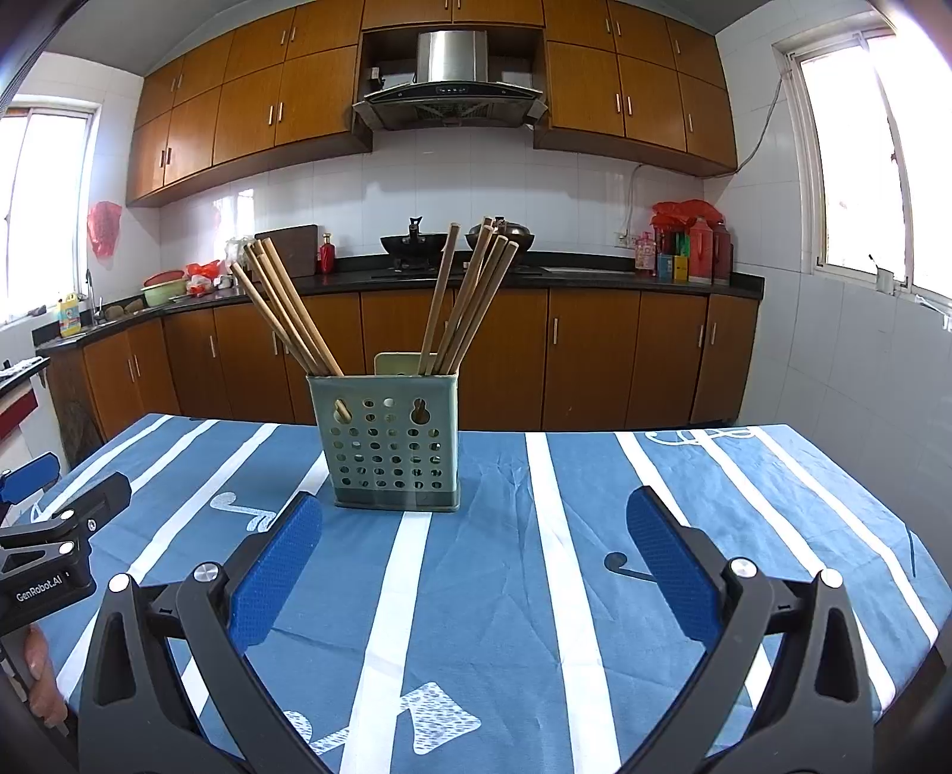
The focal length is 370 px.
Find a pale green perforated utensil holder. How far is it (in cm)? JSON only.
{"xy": [391, 458], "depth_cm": 33.3}
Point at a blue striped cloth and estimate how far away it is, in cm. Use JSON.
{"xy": [477, 638], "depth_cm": 21.6}
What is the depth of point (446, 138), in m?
1.689
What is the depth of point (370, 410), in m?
0.311
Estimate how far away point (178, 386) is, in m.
1.510
